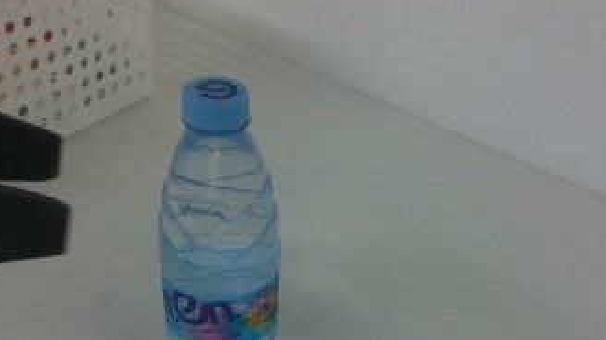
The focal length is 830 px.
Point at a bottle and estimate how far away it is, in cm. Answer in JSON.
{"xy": [219, 212], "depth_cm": 39.9}
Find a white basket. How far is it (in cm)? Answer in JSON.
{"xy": [22, 26], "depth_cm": 56.8}
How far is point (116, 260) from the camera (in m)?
0.543
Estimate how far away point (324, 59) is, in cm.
75.6
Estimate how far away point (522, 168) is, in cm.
67.1
